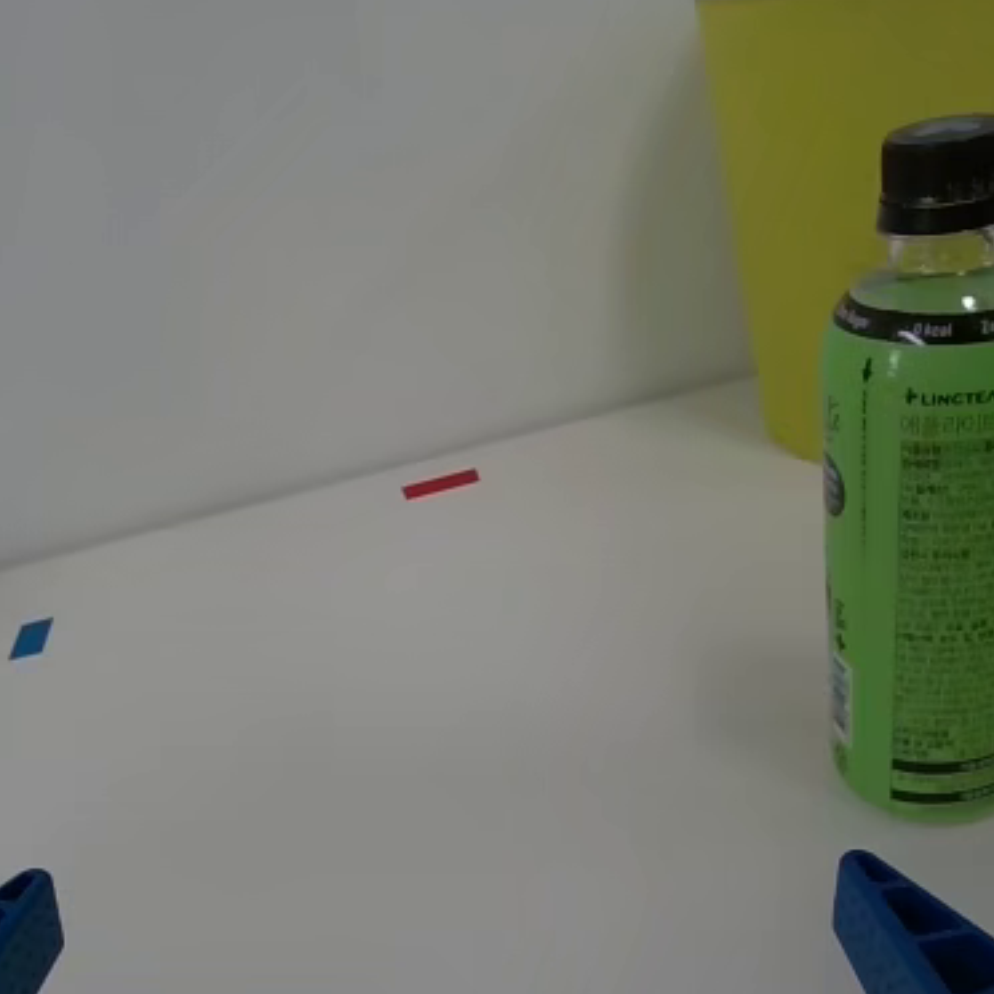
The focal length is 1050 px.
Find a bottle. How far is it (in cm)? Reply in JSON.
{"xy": [944, 482], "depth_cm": 27.0}
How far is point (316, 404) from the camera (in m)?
0.637
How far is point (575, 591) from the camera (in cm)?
49.9
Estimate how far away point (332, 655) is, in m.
0.497
